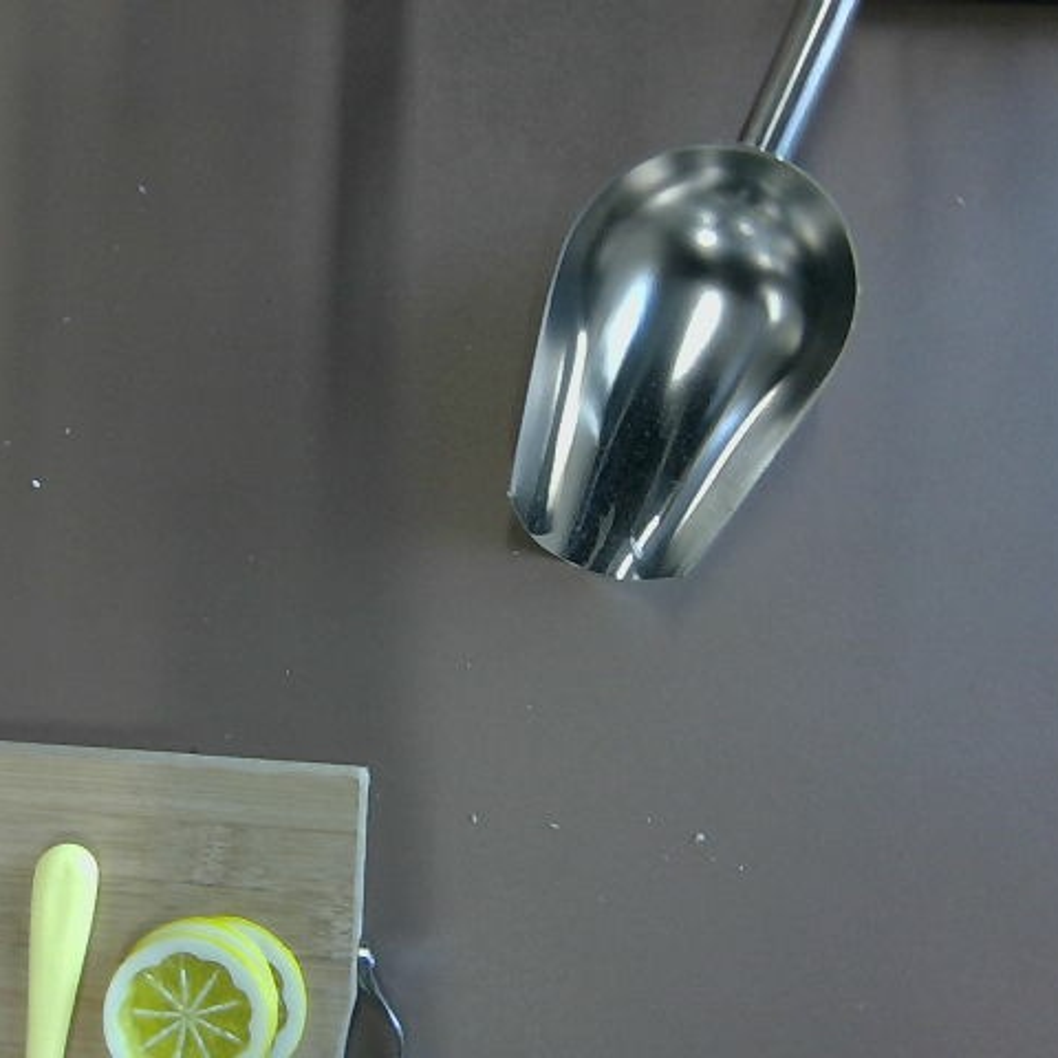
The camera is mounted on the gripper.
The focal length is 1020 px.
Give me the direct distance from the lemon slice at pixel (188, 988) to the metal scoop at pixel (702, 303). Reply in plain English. A straight line from the lemon slice at pixel (188, 988) to the metal scoop at pixel (702, 303) would be 29.2 centimeters long.
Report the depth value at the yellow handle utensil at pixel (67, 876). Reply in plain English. In this image, the depth of the yellow handle utensil at pixel (67, 876) is roughly 35.5 centimeters.
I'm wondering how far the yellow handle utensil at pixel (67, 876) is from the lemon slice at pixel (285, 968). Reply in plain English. In the real scene, the lemon slice at pixel (285, 968) and the yellow handle utensil at pixel (67, 876) are separated by 8.2 centimeters, point to point.
